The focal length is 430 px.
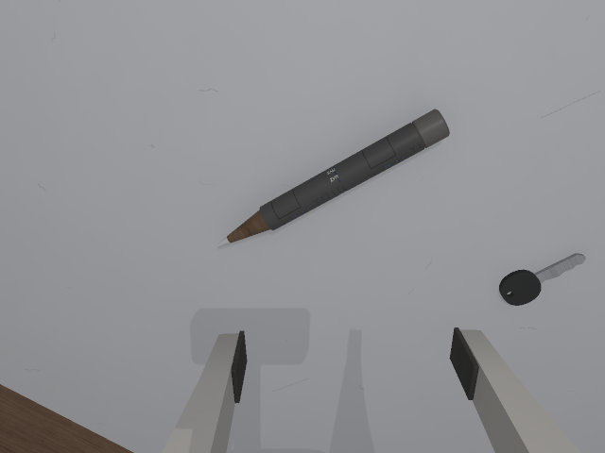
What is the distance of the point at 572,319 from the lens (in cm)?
26.6

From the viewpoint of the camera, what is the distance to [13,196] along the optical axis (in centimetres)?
25.0

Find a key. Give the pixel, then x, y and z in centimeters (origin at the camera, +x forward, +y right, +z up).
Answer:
(531, 282), at (25.3, 13.6, -3.3)

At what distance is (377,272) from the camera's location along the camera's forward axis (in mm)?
259

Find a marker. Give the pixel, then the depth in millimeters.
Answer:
[344, 176], 220 millimeters

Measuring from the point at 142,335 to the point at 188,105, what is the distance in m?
0.158

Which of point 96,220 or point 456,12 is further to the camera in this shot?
point 96,220

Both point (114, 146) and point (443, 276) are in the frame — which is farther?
point (443, 276)

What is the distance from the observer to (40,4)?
20.8 centimetres

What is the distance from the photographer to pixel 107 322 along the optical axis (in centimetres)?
28.4

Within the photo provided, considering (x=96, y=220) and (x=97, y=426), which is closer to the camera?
(x=96, y=220)

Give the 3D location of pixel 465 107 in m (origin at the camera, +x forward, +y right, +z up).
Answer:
(0.218, 0.083, 0.061)

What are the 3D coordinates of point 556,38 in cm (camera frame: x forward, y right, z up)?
(20.3, 12.1, 9.0)

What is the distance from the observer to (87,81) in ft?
0.727

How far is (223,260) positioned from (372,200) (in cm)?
9.7

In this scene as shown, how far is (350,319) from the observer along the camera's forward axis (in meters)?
0.274

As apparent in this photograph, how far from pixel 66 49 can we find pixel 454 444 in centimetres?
35.5

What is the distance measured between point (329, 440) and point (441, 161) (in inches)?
8.70

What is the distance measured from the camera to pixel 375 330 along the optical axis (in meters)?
0.277
